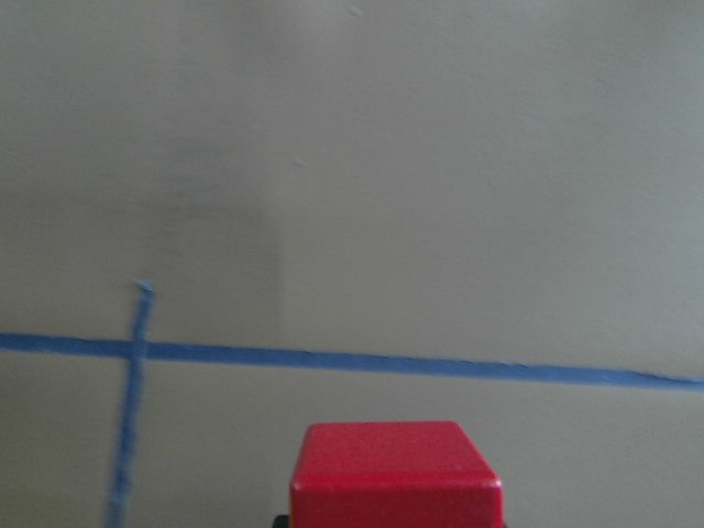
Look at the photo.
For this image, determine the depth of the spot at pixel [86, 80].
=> 276 mm
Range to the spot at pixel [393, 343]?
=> 284 mm
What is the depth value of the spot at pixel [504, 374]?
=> 289 mm
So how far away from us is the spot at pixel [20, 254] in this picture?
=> 270 mm
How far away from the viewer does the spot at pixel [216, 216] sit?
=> 279 mm
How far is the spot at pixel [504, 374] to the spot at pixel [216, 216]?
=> 183 mm
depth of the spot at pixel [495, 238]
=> 291 mm
